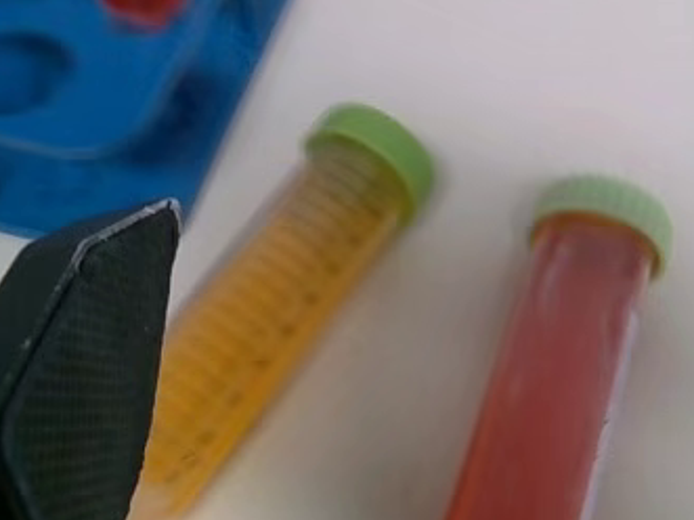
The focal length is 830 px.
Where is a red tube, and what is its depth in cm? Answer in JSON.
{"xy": [554, 361], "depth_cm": 17.1}
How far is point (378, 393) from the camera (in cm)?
19.1
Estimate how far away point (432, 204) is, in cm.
22.3
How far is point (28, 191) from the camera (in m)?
0.212
